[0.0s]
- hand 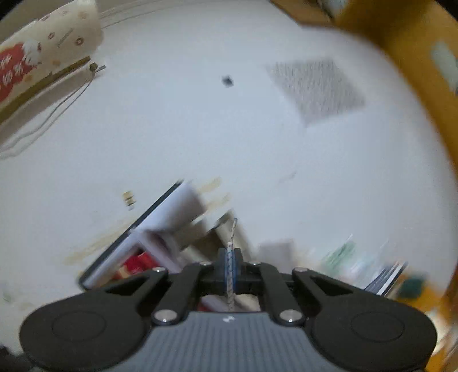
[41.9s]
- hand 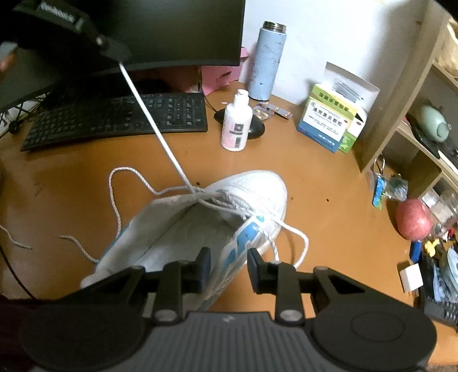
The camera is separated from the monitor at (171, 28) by 28.5 centimetres.
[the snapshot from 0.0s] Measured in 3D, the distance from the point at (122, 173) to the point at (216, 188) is 31.2 centimetres.
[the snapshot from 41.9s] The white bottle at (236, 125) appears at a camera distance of 33.1 centimetres.
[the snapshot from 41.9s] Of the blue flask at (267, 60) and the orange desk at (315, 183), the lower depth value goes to the orange desk.
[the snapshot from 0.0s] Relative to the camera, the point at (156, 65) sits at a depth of 73.9 centimetres.
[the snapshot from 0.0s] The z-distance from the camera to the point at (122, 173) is 62.9 centimetres.
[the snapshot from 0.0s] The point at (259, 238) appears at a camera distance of 65.2 centimetres.
